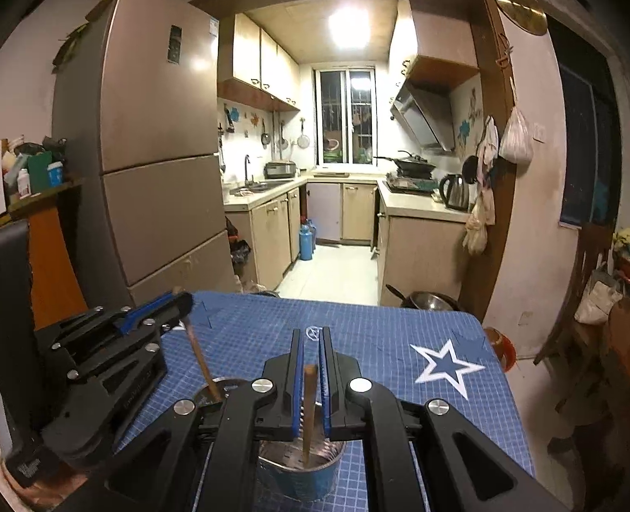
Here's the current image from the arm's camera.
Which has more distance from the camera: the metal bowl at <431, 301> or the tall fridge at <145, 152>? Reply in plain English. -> Of the tall fridge at <145, 152> and the metal bowl at <431, 301>, the more remote from the camera is the metal bowl.
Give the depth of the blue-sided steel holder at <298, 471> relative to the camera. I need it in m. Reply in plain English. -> The camera sees the blue-sided steel holder at <298, 471> at a depth of 0.146 m.
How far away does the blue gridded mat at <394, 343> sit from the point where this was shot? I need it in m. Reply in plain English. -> From the lens, the blue gridded mat at <394, 343> is about 0.475 m away.
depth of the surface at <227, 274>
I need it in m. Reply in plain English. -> The camera is separated from the surface at <227, 274> by 1.160 m.
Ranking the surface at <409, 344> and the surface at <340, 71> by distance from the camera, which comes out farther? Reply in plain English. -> Between the surface at <409, 344> and the surface at <340, 71>, the greater distance from the camera belongs to the surface at <340, 71>.
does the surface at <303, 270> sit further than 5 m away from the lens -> No.
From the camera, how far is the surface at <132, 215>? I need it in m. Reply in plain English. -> The camera sees the surface at <132, 215> at a depth of 0.614 m.
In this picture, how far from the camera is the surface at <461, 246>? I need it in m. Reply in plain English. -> The camera is separated from the surface at <461, 246> by 1.288 m.
